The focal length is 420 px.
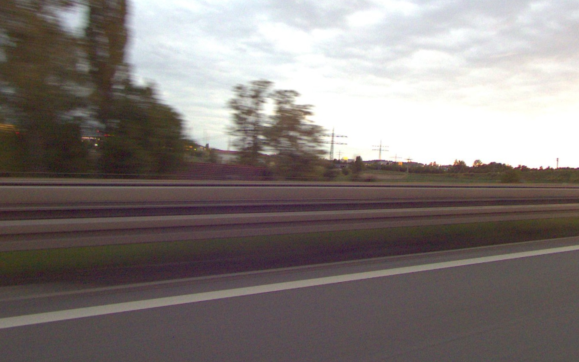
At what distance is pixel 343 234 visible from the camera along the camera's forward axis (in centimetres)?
871

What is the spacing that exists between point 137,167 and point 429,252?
40.7m

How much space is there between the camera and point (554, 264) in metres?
7.41

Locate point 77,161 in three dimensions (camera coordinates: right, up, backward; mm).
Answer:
(-33491, 2927, -66325)

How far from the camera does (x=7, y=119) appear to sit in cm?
4619

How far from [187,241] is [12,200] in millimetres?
2619

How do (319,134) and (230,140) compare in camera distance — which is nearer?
(319,134)

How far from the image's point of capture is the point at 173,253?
6.65m

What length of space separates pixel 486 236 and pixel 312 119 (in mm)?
45795

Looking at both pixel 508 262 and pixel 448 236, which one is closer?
pixel 508 262

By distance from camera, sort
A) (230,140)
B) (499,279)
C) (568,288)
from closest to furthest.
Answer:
(568,288) → (499,279) → (230,140)

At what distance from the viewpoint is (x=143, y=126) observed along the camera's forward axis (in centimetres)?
4679

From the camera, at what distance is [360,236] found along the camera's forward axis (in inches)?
332

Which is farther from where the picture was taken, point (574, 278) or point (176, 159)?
point (176, 159)

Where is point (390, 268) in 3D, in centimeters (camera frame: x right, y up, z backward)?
(160, -132, -668)

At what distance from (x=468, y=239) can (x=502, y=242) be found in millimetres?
687

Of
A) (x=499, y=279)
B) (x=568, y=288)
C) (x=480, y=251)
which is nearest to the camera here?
(x=568, y=288)

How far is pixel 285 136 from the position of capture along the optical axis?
192 ft

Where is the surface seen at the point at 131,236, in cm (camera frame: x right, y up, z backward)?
(-209, -71, -557)

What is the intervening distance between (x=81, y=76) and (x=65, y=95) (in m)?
6.91

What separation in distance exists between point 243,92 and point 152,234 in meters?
66.9

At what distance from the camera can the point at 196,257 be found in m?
6.68

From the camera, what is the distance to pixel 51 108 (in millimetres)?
43625
